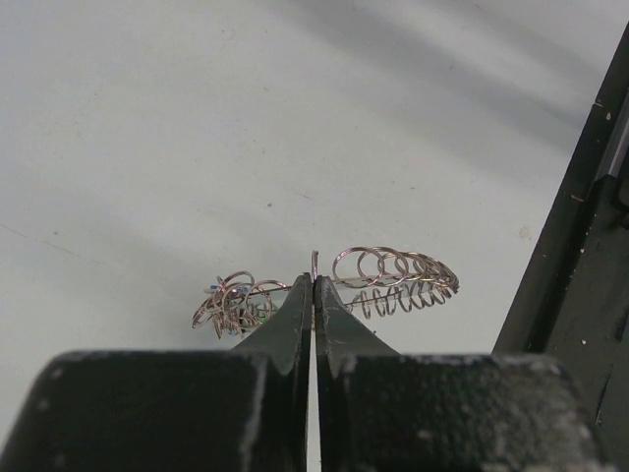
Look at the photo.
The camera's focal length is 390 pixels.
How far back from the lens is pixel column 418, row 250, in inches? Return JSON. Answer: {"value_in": 15}
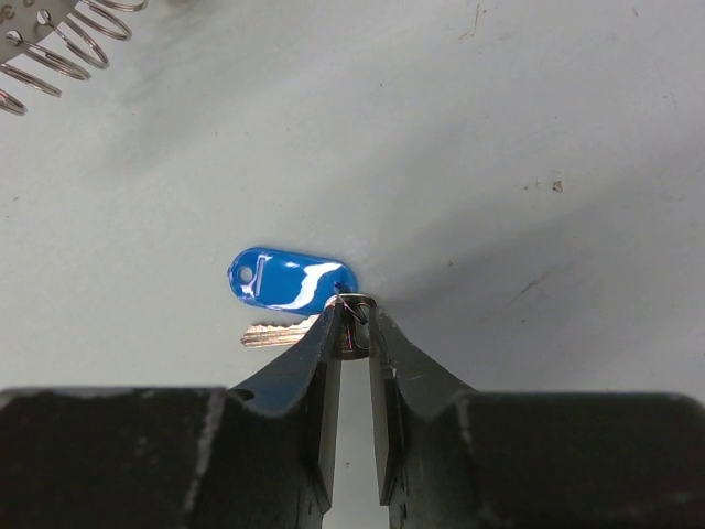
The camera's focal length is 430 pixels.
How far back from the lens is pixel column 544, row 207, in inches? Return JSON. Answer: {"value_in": 6}
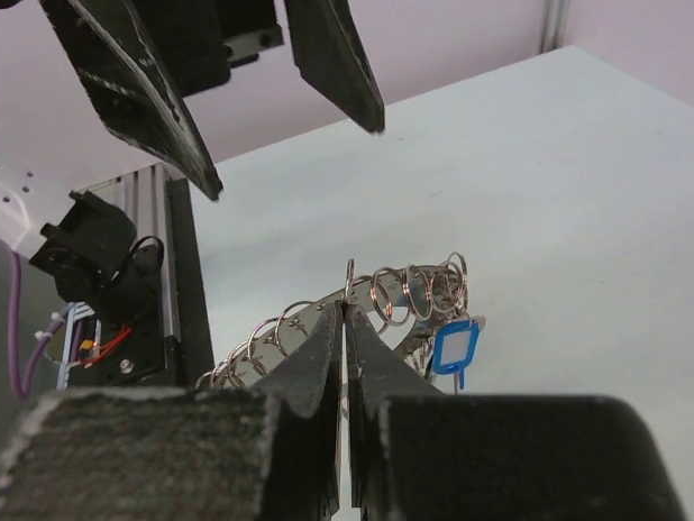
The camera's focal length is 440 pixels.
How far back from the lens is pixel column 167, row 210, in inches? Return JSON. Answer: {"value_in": 26}
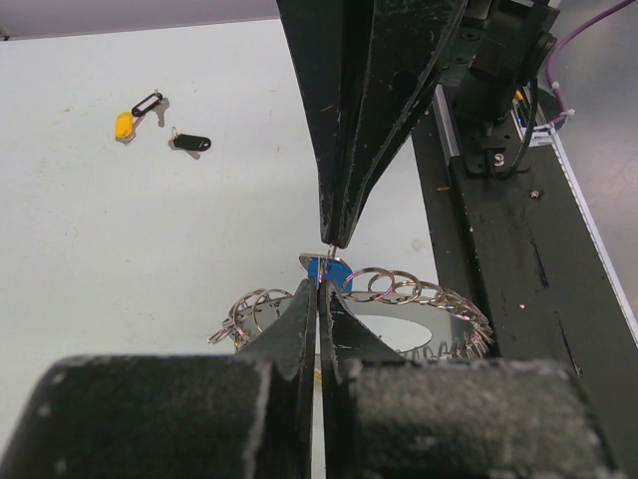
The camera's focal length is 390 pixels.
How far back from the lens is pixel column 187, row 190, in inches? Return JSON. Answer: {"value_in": 18}
